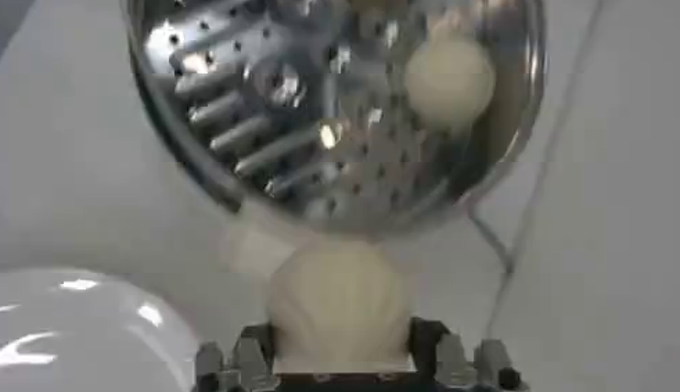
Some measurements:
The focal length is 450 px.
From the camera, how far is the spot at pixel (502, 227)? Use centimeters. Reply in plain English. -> Seen from the camera, the spot at pixel (502, 227) lies at a depth of 57.2 centimeters.
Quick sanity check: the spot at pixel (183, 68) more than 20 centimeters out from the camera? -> yes
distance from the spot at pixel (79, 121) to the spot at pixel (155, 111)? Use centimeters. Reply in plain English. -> The spot at pixel (155, 111) lies at a distance from the spot at pixel (79, 121) of about 19.8 centimeters.
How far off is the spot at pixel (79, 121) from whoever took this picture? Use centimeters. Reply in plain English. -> From the viewpoint of this photo, the spot at pixel (79, 121) is 43.1 centimeters away.
